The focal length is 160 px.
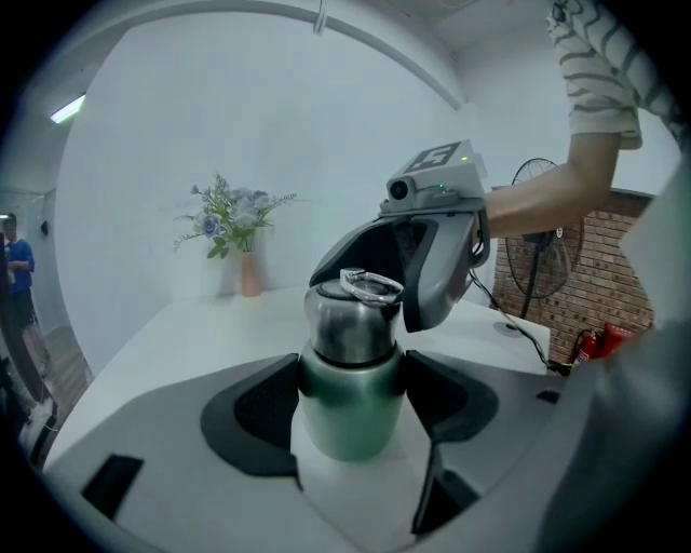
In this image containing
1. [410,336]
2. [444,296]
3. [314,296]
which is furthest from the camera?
[410,336]

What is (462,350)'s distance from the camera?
23.1 cm

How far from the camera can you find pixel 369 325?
0.081 metres

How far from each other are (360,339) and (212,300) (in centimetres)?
48.9

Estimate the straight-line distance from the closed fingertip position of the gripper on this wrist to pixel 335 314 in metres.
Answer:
0.046

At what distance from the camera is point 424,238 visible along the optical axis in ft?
0.299

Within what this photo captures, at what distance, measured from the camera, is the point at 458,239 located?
8.0 centimetres

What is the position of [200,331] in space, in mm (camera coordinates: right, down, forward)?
(-284, 108, 243)

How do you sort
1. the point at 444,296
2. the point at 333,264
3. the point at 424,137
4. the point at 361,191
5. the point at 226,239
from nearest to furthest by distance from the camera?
the point at 444,296, the point at 333,264, the point at 226,239, the point at 361,191, the point at 424,137

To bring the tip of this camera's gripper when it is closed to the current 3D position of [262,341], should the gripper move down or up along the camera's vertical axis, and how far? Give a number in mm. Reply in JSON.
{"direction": "down", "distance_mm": 60}

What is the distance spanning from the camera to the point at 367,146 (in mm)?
564

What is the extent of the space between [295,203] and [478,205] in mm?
505

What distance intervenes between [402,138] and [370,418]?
0.976m

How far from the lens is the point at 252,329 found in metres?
0.278

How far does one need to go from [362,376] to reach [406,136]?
0.988m

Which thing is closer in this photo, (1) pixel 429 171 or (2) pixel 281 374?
(2) pixel 281 374

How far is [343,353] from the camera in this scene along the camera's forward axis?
8.4 centimetres

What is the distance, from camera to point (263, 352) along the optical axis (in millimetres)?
223

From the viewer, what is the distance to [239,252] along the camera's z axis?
0.415 meters

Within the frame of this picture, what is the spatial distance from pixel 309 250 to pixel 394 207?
43.1cm

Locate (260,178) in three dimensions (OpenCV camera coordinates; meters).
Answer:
(-0.264, -0.294, 0.419)

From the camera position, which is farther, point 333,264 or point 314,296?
point 333,264

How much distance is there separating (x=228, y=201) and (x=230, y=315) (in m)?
0.266

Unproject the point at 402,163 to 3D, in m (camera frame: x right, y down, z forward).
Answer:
(0.258, -0.530, 0.663)

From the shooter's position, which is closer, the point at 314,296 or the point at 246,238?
the point at 314,296

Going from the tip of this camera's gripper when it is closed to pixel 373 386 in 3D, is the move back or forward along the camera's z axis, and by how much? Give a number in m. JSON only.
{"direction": "back", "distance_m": 0.027}

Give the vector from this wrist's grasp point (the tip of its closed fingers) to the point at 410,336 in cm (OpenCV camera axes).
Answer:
(10.8, 5.9, 16.9)
